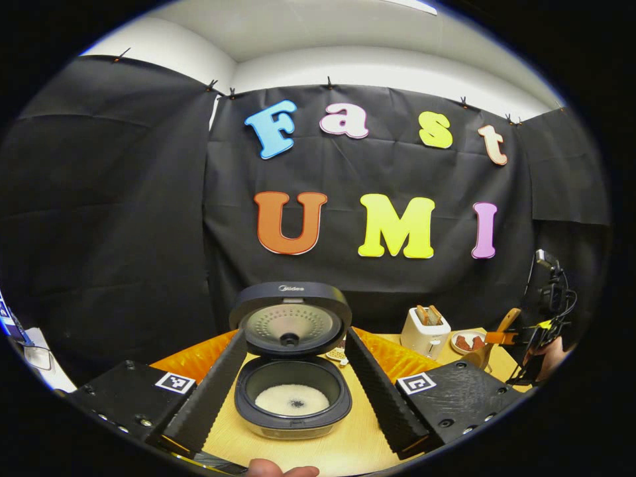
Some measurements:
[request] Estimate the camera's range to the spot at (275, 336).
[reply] Approx. 0.389 metres
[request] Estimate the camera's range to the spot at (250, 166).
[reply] Approx. 0.918 metres
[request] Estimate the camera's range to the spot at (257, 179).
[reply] Approx. 0.920 metres
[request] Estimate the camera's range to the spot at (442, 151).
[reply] Approx. 0.827 metres
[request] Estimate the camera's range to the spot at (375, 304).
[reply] Approx. 0.859 metres
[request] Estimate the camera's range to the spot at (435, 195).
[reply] Approx. 0.858 metres
